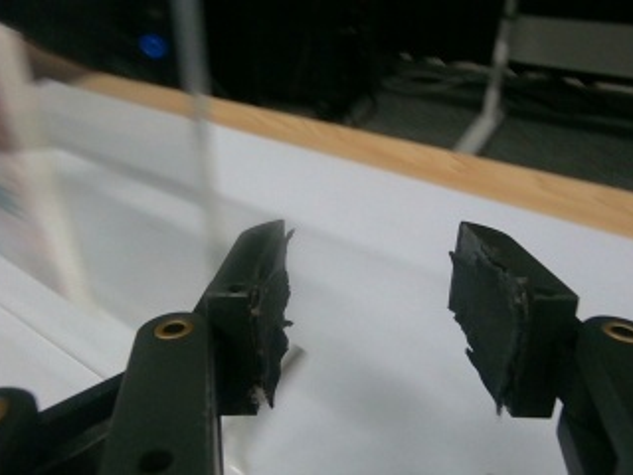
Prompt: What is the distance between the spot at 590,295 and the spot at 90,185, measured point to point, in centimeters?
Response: 41.2

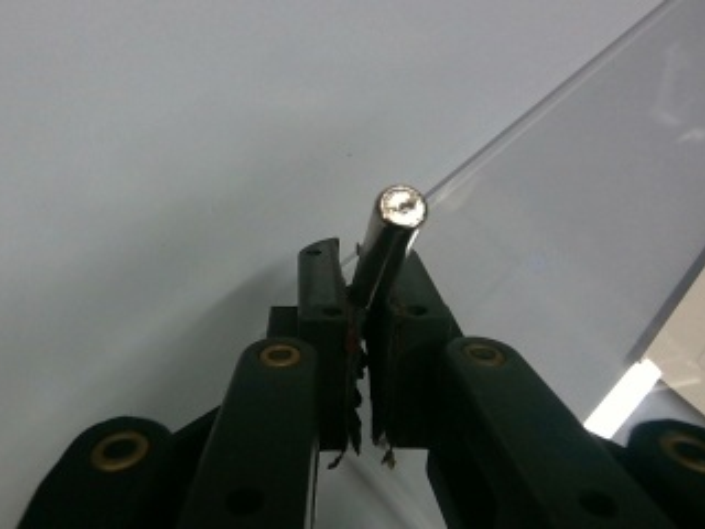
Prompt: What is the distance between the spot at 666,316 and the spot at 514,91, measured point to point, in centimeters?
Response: 8.2

